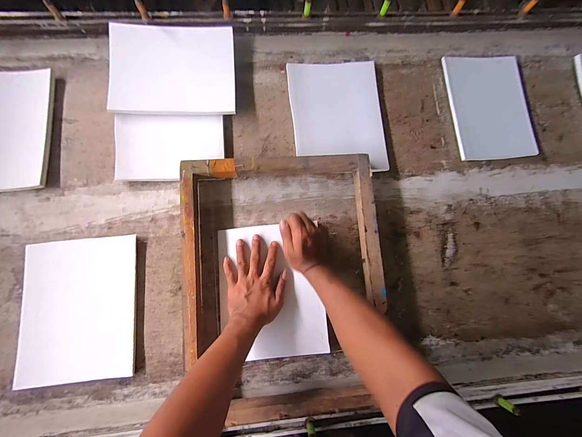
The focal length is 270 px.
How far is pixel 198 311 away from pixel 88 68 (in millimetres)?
594

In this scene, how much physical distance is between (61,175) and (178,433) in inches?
21.82

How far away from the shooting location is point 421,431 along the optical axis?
27.0 centimetres

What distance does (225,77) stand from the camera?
23.82 inches

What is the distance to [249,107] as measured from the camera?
2.051 ft

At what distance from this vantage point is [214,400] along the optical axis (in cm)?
36.4

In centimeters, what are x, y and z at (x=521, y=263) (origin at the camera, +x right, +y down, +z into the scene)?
(51.9, 10.2, 60.2)

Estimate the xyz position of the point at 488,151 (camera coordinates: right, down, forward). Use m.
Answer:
(0.468, -0.158, 0.632)

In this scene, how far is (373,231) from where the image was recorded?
552mm

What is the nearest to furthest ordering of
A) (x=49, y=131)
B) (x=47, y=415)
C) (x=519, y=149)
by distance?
(x=47, y=415)
(x=49, y=131)
(x=519, y=149)

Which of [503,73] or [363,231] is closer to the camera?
[363,231]

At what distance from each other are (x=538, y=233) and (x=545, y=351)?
10.05 inches

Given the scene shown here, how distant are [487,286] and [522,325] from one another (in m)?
0.117

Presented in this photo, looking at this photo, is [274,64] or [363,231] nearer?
[363,231]

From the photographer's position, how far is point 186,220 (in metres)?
0.529

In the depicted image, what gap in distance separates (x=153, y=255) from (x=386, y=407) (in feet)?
1.620

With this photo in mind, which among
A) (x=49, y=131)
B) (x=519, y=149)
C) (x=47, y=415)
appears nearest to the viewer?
(x=47, y=415)

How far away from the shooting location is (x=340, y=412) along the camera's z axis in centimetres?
49.8

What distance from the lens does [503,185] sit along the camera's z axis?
2.060ft

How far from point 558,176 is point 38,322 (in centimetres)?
115.4

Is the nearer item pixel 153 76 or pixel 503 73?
pixel 153 76

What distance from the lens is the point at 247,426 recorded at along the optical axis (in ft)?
1.608

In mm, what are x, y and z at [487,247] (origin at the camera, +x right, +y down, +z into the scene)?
(449, 66, 610)
